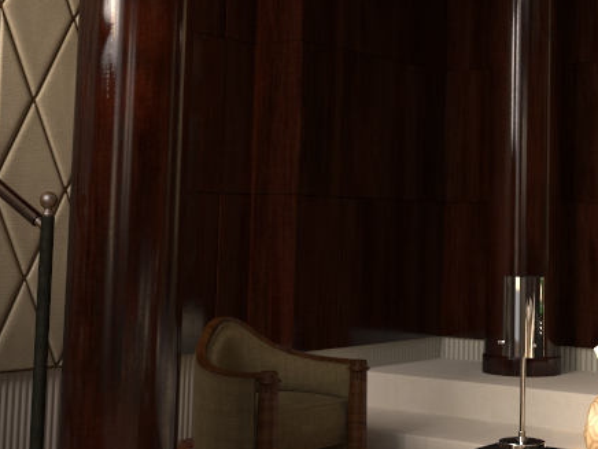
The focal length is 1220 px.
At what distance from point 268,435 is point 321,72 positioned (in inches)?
65.8

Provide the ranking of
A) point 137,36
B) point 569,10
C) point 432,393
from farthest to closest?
point 569,10 > point 432,393 > point 137,36

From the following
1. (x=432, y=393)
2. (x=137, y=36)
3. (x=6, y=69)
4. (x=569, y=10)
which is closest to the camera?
(x=137, y=36)

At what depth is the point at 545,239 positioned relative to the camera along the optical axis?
4925mm

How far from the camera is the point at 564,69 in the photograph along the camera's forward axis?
5.20 metres

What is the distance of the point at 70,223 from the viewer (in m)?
3.31

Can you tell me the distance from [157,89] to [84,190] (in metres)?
0.32

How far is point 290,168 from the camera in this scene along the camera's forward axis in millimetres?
4800

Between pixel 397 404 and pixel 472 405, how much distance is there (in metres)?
0.36

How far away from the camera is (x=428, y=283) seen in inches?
217

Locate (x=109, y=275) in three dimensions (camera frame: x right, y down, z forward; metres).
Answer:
(-0.49, 0.13, 3.22)

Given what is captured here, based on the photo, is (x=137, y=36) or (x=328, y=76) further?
(x=328, y=76)

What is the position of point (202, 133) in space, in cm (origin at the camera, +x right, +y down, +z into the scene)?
(-37, -35, 470)

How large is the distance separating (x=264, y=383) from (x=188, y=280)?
99 cm

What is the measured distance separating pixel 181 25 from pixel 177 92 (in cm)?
18

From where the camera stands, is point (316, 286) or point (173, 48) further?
point (316, 286)

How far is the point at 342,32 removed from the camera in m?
4.98

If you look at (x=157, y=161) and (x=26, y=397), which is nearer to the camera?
(x=157, y=161)

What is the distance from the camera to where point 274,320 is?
483cm

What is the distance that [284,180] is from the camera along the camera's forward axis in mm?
4817

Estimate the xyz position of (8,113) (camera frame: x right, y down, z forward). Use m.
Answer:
(-0.94, -0.36, 4.03)

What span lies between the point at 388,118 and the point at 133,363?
232 centimetres

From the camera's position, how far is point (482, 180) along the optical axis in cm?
545
